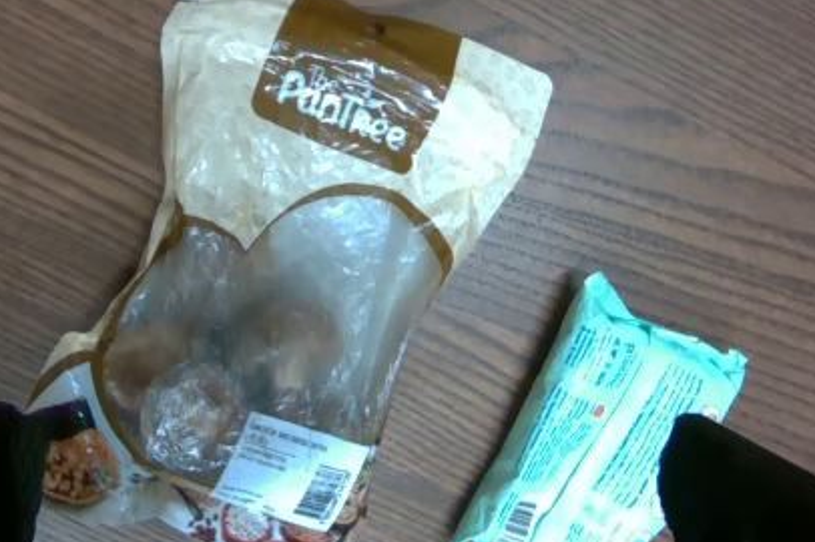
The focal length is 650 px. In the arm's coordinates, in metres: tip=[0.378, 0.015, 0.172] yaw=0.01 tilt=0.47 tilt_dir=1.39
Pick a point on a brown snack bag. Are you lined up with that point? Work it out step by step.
Brown snack bag: pixel (302, 251)
Going straight down, the gripper lands at: (305, 305)
Gap right in the image ≈ -0.002 m
Gap up in the image ≈ 0.020 m
Image right, in the arm's axes = (cos(yaw), sin(yaw)) = (cos(0.01), sin(0.01)) = (1.000, 0.010)
Image up, in the arm's axes = (-sin(yaw), cos(yaw)) = (-0.010, 1.000)
Move = gap right × image right + gap up × image up = -0.002 × (1.000, 0.010) + 0.020 × (-0.010, 1.000) = (-0.002, 0.020) m
Target = tip + move = (0.378, 0.015) + (-0.002, 0.020) = (0.376, 0.035) m
Length of the move = √((-0.002)² + 0.020²) = 0.02010 m
Lined up (within 0.02 m)? 0.02010 ≥ 0.02, so no
